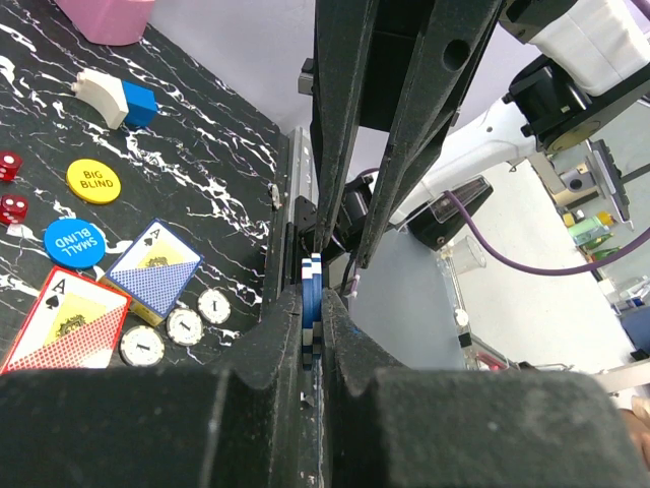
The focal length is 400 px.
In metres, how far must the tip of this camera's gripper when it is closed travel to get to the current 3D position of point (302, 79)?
0.11

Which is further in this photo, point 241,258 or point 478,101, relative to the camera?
point 478,101

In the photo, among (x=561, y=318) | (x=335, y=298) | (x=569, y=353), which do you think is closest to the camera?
(x=335, y=298)

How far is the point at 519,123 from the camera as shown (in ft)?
1.45

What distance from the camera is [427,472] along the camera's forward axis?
1.21 inches

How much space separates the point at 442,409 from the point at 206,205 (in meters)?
0.50

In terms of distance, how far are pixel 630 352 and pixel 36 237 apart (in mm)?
2670

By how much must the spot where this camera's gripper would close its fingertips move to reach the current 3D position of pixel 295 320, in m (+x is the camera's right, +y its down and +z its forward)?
(-0.004, 0.002, -0.039)

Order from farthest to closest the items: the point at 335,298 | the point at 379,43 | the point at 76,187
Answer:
1. the point at 76,187
2. the point at 379,43
3. the point at 335,298

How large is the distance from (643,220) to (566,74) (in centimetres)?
269.1

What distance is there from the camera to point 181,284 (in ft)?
1.30

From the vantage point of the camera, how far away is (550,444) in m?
0.03

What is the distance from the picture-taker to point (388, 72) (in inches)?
6.14

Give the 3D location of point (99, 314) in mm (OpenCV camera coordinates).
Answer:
(-179, 55, 323)

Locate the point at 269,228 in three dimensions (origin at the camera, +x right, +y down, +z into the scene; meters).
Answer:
(-0.069, -0.028, 0.578)

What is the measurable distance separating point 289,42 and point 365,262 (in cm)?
60.4

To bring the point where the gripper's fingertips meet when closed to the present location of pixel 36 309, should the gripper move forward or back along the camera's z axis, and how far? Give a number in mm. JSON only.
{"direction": "forward", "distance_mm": 142}

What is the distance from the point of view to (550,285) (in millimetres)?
1958

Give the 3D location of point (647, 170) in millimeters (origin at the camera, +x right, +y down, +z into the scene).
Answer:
(2104, -491, 2507)

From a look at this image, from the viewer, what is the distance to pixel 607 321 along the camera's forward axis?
214.4 centimetres

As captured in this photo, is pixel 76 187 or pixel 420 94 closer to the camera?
pixel 420 94

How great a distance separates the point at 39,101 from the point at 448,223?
81.4cm

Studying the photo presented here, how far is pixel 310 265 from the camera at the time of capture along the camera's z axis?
0.14m

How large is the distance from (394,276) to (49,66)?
0.63 meters

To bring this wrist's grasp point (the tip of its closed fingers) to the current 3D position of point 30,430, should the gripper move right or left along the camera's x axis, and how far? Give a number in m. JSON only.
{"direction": "left", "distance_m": 0.020}

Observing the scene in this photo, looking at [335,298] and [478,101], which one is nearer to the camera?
[335,298]

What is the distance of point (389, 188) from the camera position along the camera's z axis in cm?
14.5
